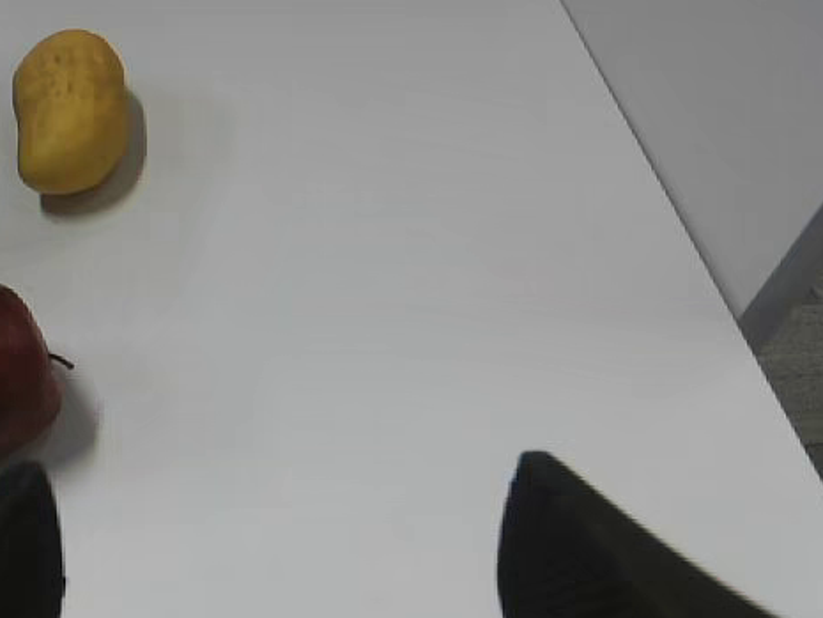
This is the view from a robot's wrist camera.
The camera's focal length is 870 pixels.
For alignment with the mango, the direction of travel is left.
